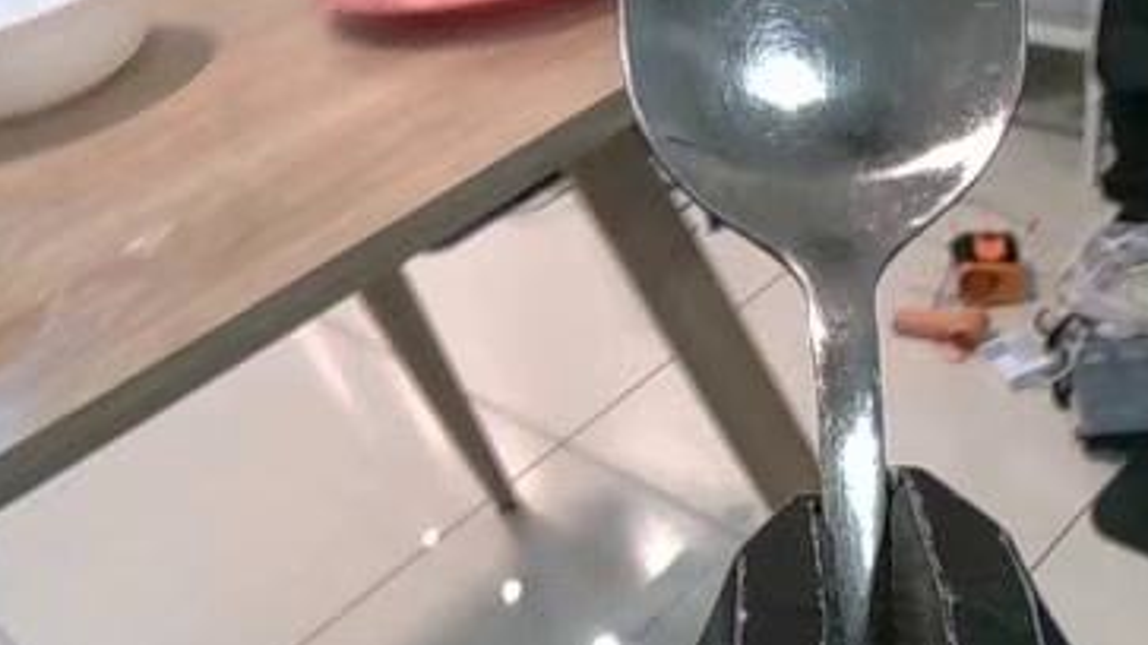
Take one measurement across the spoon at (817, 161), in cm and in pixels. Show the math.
Physical size ≈ 3.3 cm
Edges: (668, 170), (990, 152)
Size in the image = √((990 − 668)² + (170 − 152)²) = 323 px
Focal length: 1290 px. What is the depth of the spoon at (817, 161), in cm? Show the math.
Depth = focal length × physical size / size in the image = 1290 × 3.3 / 323 = 13.2 cm
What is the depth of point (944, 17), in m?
0.129
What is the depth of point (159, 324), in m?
0.379
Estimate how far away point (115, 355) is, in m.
0.369
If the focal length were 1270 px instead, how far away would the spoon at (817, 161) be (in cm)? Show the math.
Depth = focal length × physical size / size in the image = 1270 × 3.3 / 323 = 13.0 cm
